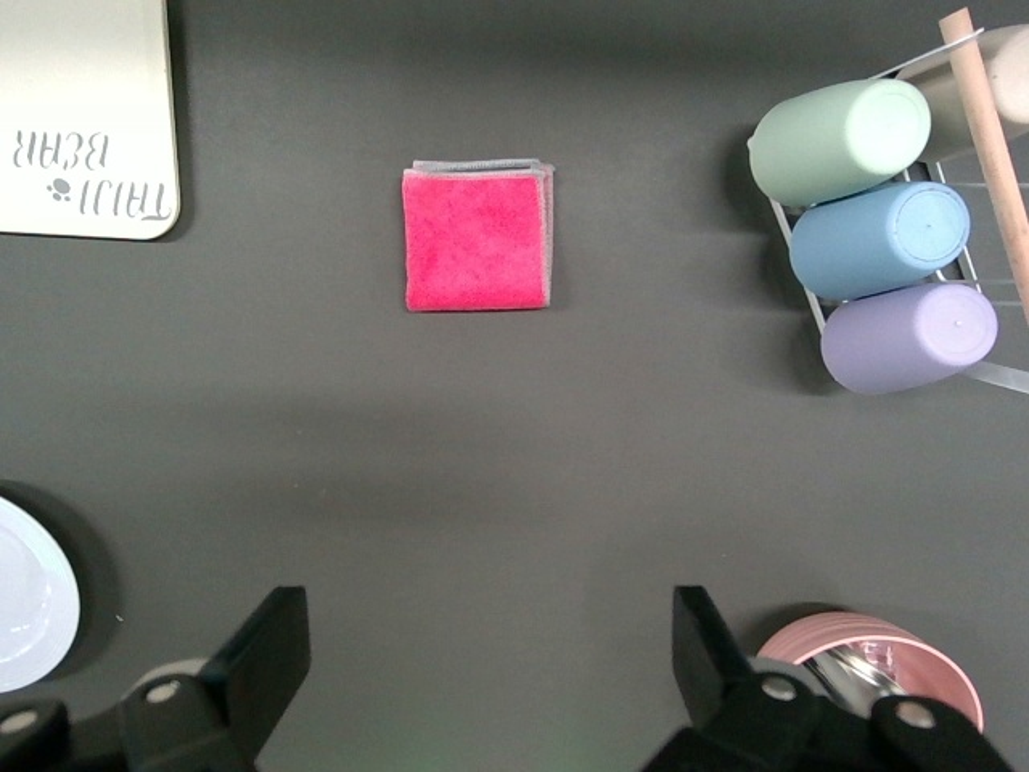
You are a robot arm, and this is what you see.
Pushing the pink bowl at pixel (926, 674) rightward: does that bring it nearer the image centre?
(A) yes
(B) no
Answer: B
Suppose a toy car drives from the pink bowl at pixel (926, 674) straight to the photo's left side. Does it have to cross the middle of the photo?
(A) yes
(B) no
Answer: A
